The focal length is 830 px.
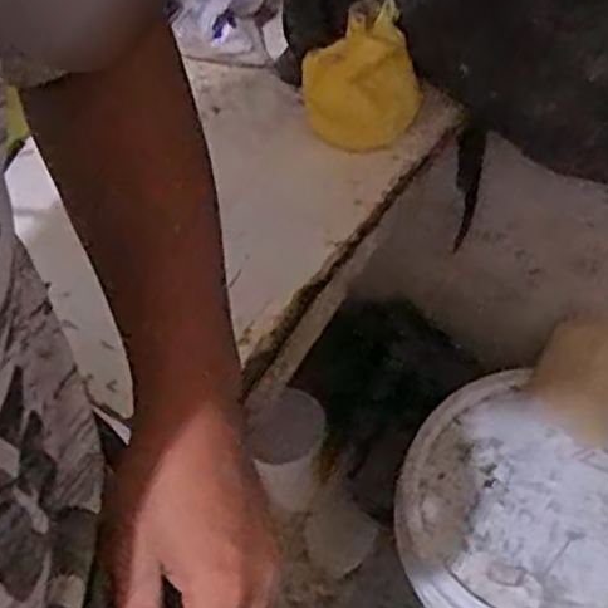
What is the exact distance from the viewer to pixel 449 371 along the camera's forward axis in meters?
1.002

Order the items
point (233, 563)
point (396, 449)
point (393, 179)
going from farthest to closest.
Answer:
point (396, 449)
point (393, 179)
point (233, 563)

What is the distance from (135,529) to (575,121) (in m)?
0.526

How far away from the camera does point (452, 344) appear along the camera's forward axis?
99.4 cm

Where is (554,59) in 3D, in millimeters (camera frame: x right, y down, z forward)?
(204, -199, 675)

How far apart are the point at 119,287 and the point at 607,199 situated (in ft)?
1.588

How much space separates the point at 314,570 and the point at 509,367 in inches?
13.95

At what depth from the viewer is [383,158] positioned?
676mm

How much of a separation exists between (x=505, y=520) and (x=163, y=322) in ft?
1.921

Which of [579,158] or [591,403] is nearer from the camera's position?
[579,158]

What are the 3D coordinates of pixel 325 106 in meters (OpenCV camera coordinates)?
(0.017, -0.156, 0.659)

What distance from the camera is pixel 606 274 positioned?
78.7 cm

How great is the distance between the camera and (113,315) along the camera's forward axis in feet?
1.260

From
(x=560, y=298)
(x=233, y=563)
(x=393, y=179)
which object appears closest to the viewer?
(x=233, y=563)

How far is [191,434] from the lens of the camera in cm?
35.2

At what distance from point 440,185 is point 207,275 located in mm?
510

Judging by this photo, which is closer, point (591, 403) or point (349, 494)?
point (591, 403)

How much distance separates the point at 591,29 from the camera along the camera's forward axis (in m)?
0.646

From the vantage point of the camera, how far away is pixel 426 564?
83.4cm

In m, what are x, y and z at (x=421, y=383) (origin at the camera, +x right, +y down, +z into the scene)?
(0.144, 0.098, 1.016)

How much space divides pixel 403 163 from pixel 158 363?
1.197 ft

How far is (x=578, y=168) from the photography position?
2.333 feet
